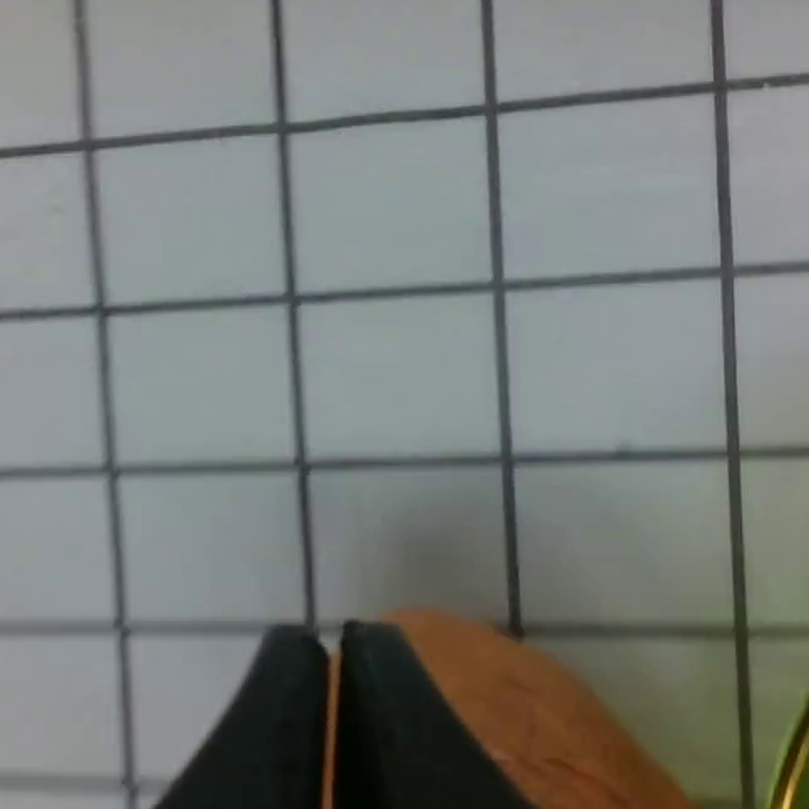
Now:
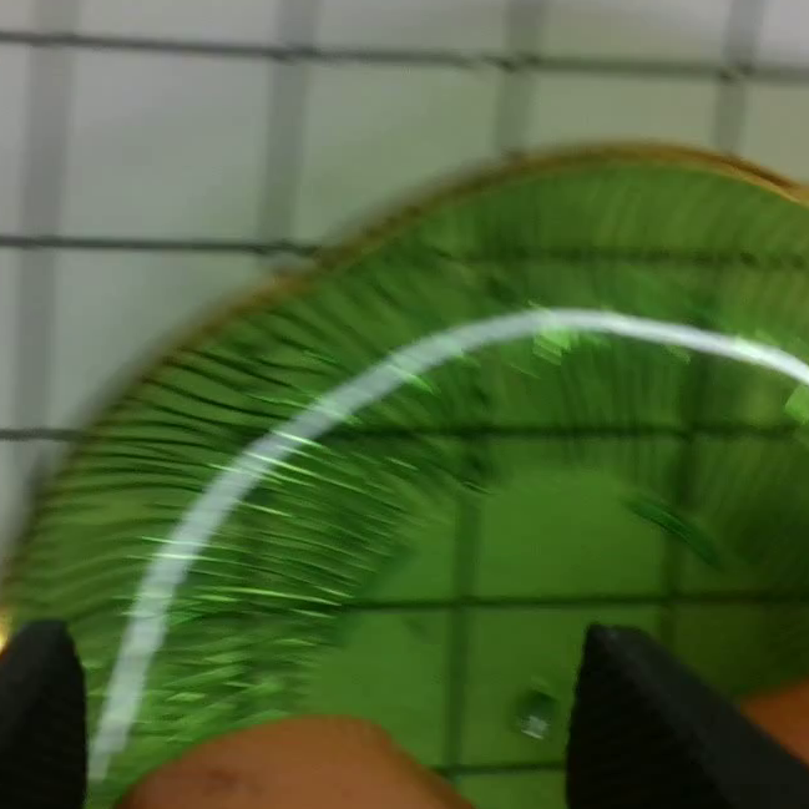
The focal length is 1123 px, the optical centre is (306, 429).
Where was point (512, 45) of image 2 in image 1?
out of view
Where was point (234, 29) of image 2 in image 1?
out of view
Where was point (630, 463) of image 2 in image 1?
out of view
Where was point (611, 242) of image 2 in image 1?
out of view
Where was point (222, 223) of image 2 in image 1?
out of view
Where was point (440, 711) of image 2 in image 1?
out of view
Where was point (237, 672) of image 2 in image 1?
out of view
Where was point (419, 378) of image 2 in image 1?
out of view
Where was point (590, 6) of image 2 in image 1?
out of view
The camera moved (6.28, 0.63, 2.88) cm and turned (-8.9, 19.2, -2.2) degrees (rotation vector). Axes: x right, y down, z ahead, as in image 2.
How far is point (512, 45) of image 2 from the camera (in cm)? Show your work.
In image 1: out of view, so can't triangulate
Estimated depth ≈ 23.6 cm
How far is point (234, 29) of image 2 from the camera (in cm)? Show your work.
In image 1: out of view, so can't triangulate
Estimated depth ≈ 22.9 cm
